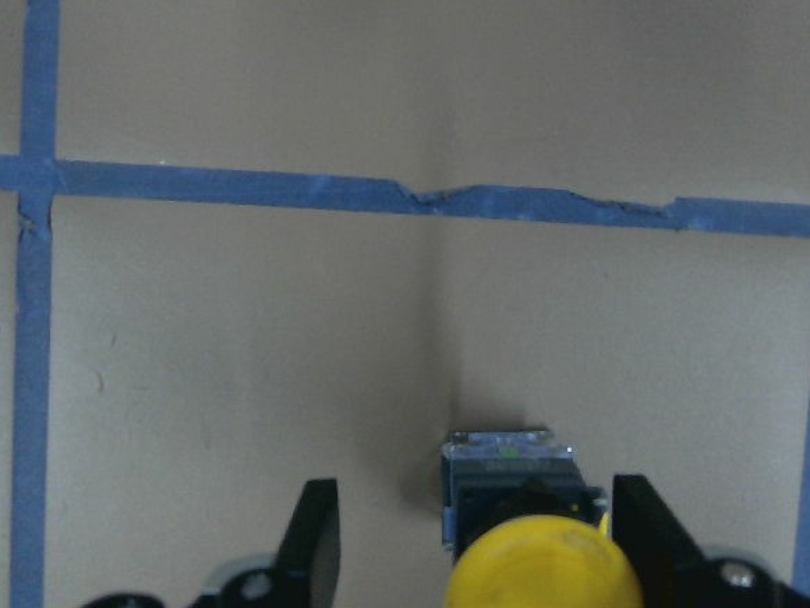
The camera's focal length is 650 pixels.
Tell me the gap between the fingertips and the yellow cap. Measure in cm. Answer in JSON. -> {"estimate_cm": 4.1}
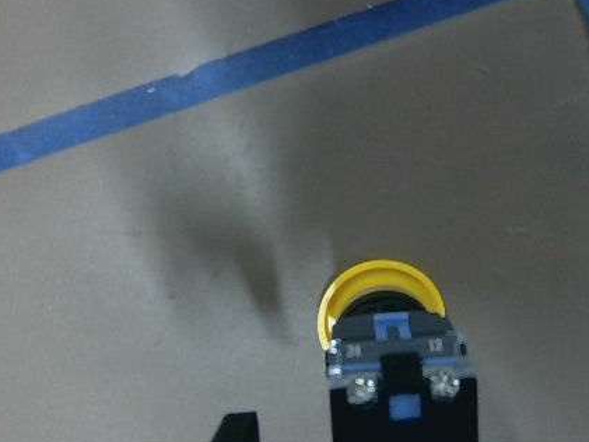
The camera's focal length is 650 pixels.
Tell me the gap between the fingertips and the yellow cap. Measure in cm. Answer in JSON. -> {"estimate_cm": 5.2}
